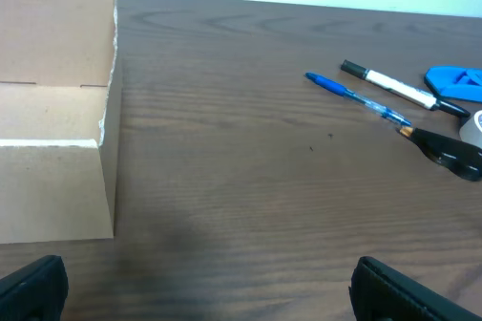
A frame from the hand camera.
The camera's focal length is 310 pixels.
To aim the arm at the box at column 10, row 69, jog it 198 millimetres to the left and 22 millimetres up.
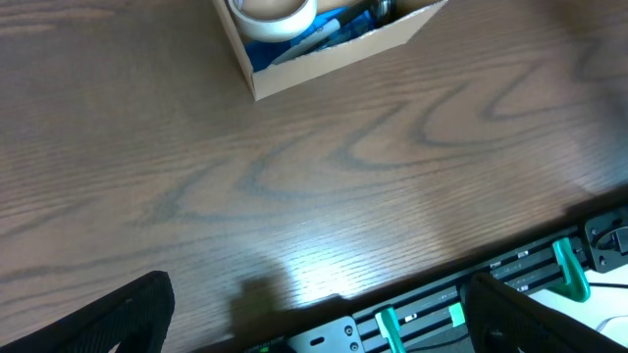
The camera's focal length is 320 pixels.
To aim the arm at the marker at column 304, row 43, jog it 12 millimetres to the left and 52 millimetres up.
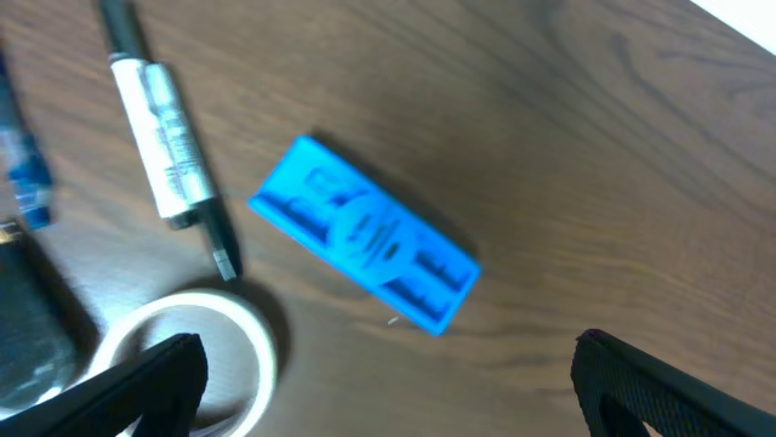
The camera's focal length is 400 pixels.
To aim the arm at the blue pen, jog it 199 millimetres to the left and 4 millimetres up.
